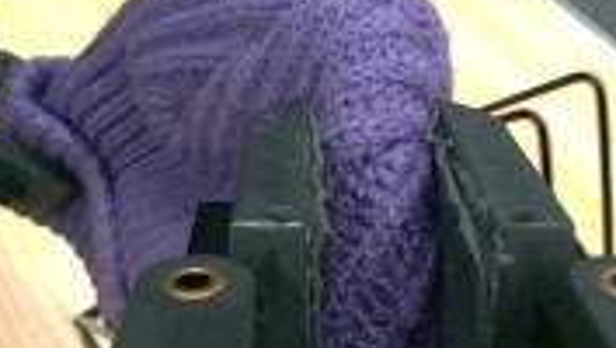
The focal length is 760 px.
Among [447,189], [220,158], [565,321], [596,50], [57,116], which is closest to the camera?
[565,321]

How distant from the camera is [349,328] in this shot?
0.092 metres

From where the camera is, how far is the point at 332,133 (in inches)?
4.09

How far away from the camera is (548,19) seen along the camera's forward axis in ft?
1.595

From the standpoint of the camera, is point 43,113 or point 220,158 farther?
point 43,113

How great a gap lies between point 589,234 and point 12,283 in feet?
0.959

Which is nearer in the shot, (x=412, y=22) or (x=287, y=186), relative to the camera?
(x=287, y=186)

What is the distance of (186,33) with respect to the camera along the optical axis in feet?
0.537

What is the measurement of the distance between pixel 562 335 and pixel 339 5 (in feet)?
0.261

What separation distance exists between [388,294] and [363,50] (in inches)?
1.79

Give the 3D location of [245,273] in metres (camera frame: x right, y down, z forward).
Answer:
(-0.006, 0.009, 0.072)

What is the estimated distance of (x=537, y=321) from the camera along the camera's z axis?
0.257 ft

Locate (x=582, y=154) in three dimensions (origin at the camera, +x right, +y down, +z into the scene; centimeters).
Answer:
(15.6, -1.1, 43.0)

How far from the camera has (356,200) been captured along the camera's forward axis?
95 mm

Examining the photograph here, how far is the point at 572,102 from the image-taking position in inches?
17.74

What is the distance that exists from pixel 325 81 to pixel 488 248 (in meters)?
0.049

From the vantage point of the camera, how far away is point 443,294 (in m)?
0.094

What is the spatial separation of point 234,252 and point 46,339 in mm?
300

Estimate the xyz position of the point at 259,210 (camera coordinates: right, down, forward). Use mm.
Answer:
(-5, 4, 80)

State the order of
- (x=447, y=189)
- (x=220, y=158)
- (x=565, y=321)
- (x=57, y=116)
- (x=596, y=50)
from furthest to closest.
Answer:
(x=596, y=50), (x=57, y=116), (x=220, y=158), (x=447, y=189), (x=565, y=321)

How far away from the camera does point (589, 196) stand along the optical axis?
415 mm

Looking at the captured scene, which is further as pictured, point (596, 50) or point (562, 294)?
point (596, 50)

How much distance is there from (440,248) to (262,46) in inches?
2.52
